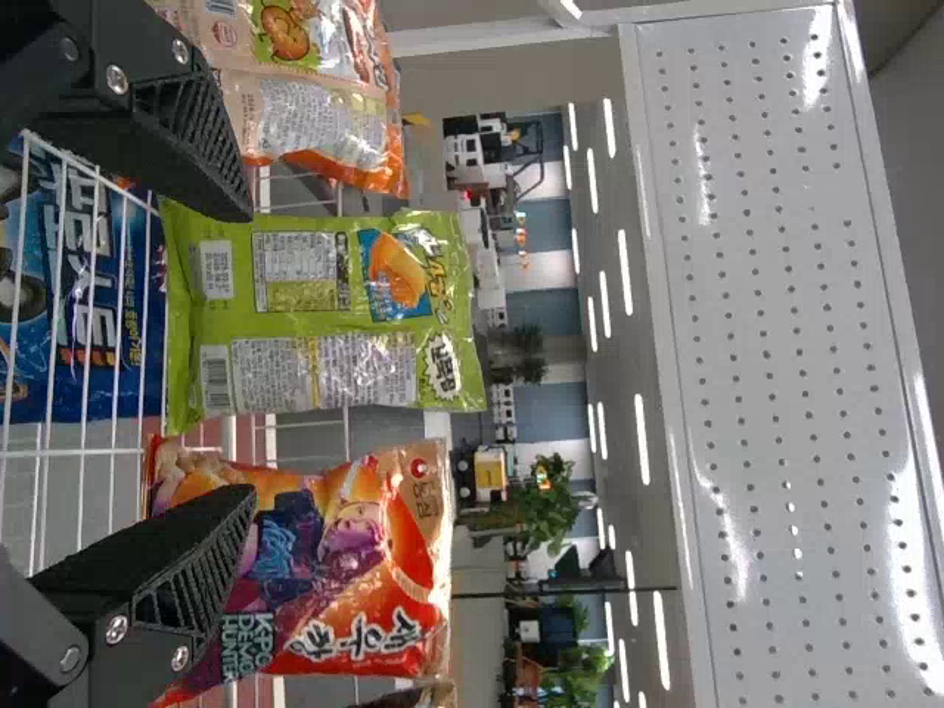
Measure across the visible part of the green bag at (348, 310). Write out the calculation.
True span ≈ 22.0 cm
Endpoints: (169, 316), (470, 306)
Span in the image = √((470 - 169)² + (316 - 306)²) = 301 px
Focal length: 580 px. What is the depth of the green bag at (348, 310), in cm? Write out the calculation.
Distance = focal length · true span / span in the image = 580 · 22.0 / 301 = 42.4 cm
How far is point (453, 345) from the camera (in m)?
0.460
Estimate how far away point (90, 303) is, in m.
0.391
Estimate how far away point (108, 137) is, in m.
0.117
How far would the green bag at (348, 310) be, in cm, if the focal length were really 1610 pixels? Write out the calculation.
Distance = focal length · true span / span in the image = 1610 · 22.0 / 301 = 117.7 cm
